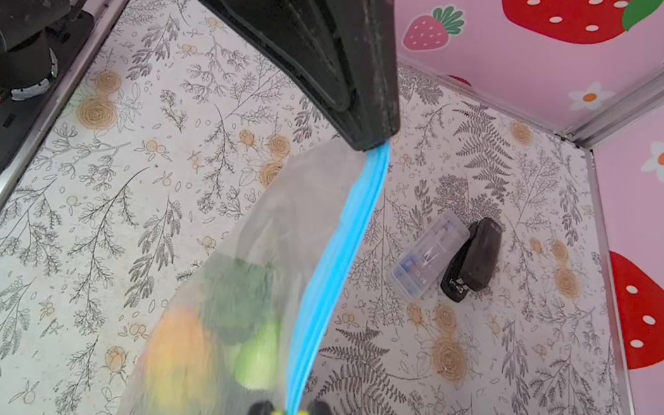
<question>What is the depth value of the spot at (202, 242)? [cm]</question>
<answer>It's about 42.1 centimeters away.</answer>
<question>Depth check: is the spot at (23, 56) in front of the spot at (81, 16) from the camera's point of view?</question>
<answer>Yes.</answer>
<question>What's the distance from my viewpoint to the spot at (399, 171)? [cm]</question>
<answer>I'd estimate 56.2 centimeters.</answer>
